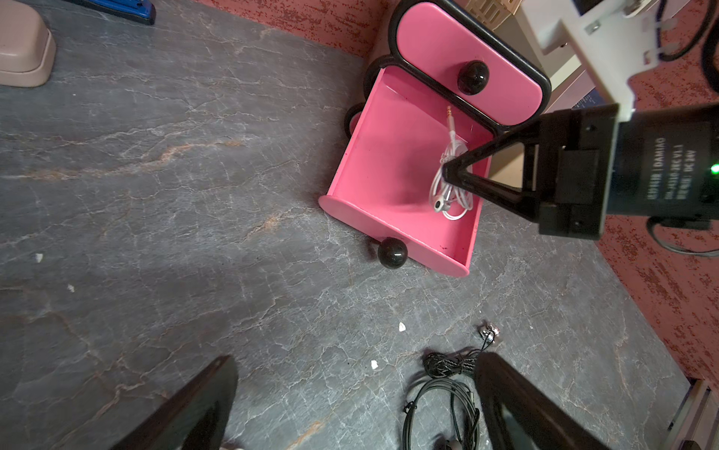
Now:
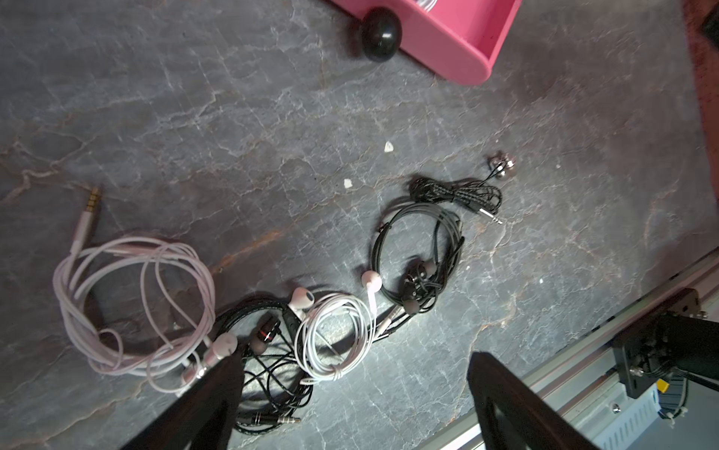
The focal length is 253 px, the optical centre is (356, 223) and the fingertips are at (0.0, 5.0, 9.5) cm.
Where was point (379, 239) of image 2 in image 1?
[407, 420]
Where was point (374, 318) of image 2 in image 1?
out of view
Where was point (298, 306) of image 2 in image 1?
out of view
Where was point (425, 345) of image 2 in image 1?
out of view
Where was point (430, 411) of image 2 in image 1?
out of view
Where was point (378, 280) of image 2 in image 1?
out of view
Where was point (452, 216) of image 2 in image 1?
[462, 387]
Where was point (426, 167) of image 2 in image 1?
[433, 341]
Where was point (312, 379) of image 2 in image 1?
out of view
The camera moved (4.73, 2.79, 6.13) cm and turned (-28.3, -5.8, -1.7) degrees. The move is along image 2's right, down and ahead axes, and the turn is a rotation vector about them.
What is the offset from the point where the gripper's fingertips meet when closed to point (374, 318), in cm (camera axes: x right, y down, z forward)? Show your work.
In image 1: out of view, so can't triangulate
Depth by eye ≈ 18.7 cm
Right of the camera ≈ 1.3 cm
Down from the camera ≈ 6.6 cm
Offset = (right, down, depth) - fingertips = (1.3, 6.6, 18.7) - (0.0, 5.0, 9.5) = (1.3, 1.6, 9.2) cm
Is that point where the fingertips would close? no
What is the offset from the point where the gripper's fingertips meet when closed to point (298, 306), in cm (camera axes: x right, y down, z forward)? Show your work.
In image 1: out of view, so can't triangulate
Depth by eye ≈ 17.2 cm
Right of the camera ≈ -4.0 cm
Down from the camera ≈ 5.3 cm
Offset = (right, down, depth) - fingertips = (-4.0, 5.3, 17.2) - (0.0, 5.0, 9.5) = (-4.0, 0.3, 7.7) cm
Is that point where the fingertips would close? no
